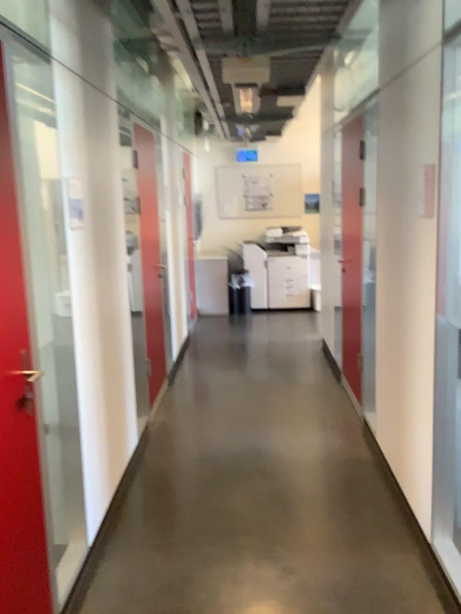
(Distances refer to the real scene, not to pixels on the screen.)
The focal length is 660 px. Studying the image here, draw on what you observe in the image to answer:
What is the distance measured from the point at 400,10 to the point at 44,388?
8.74 feet

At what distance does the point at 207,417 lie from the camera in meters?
4.83

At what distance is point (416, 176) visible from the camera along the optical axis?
3290 mm

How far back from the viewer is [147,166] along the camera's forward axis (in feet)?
13.1

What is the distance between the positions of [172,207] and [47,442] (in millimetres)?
2426

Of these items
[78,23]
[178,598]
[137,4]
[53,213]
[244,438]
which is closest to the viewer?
[53,213]

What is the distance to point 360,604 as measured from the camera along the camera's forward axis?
2.58m

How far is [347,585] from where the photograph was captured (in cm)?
271

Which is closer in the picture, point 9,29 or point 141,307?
point 9,29

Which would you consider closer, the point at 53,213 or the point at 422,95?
the point at 53,213

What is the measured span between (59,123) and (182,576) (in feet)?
6.28

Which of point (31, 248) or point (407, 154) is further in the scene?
point (407, 154)

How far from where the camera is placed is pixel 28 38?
2196 millimetres

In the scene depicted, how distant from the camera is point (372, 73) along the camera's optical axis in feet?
13.7

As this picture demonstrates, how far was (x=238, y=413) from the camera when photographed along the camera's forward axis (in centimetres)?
493

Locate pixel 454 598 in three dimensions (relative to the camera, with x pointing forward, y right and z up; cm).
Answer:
(264, 89, -117)

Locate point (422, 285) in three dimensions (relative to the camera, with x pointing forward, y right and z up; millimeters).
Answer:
(3380, 981, 109)

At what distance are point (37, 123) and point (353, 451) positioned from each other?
2885 mm

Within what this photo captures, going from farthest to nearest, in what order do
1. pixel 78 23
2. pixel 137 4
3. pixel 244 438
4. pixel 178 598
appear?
pixel 244 438 → pixel 137 4 → pixel 78 23 → pixel 178 598

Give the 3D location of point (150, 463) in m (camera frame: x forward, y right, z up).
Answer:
(4.00, -0.48, -0.95)

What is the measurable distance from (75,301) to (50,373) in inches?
15.9

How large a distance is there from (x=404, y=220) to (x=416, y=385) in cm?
92

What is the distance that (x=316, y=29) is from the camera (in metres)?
3.08
